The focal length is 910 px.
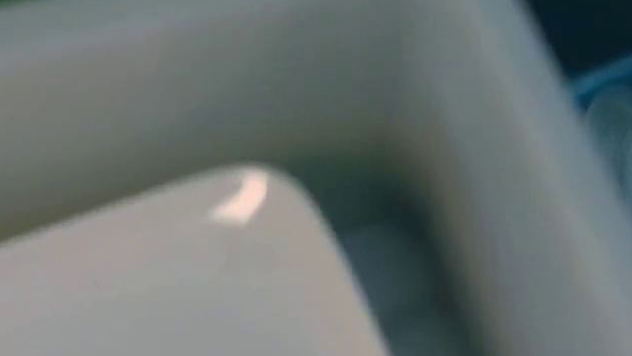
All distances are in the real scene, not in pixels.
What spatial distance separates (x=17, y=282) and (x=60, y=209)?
1.77 inches

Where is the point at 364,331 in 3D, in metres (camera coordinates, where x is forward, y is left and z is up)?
(0.331, -0.018, -0.056)

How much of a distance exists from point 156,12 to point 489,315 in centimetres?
17.4

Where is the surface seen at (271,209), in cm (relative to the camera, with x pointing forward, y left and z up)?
(35.4, 1.7, -1.2)

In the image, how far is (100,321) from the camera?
0.355 meters

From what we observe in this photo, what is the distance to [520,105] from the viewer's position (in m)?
0.310

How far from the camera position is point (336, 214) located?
1.454 feet

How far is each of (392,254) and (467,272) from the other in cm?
6.5

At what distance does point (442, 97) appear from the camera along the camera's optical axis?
362 mm

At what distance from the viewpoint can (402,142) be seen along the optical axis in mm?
407

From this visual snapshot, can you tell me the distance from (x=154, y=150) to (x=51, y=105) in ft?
0.150

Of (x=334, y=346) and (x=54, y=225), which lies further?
(x=54, y=225)

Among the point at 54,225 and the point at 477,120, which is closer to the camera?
the point at 477,120

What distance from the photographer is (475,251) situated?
1.205 ft

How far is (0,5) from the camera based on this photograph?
1.146 ft

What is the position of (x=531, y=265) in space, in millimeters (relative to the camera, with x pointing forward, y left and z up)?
(315, -76, -31)

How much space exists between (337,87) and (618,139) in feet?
0.437

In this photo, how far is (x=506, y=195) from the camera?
325 mm

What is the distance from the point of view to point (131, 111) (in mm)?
366

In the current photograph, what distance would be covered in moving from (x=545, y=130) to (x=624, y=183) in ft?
0.369
